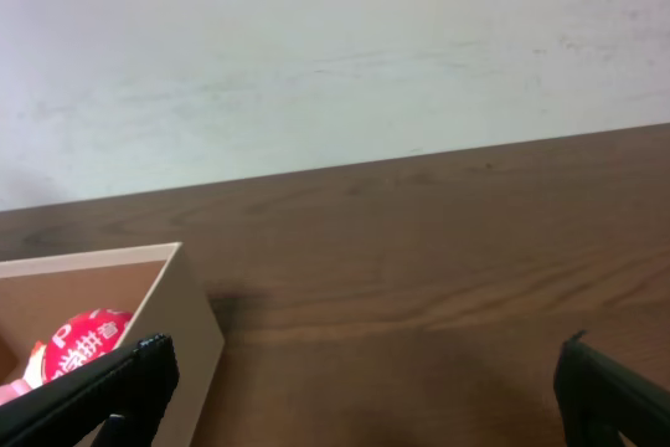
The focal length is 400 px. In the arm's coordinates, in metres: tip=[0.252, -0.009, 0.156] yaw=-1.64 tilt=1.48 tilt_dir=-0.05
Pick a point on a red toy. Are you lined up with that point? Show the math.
Red toy: at (78, 342)
Where the gripper would land if lowered straight down: below the picture
Gap right in the picture ≈ -0.187 m
Gap up in the picture ≈ 0.106 m
Picture right, in the arm's axes = (cos(yaw), sin(yaw)) = (cos(-1.64), sin(-1.64)) = (-0.069, -0.998)
Picture up, in the arm's axes = (-sin(yaw), cos(yaw)) = (0.998, -0.069)
Move = gap right × picture right + gap up × picture up = -0.187 × (-0.069, -0.998) + 0.106 × (0.998, -0.069) = (0.119, 0.179) m
New position = tip + move = (0.252, -0.009) + (0.119, 0.179) = (0.371, 0.170) m
Length of the move = √(0.119² + 0.179²) = 0.215 m
Lined up (within 0.02 m)? 0.215 ≥ 0.02, so no
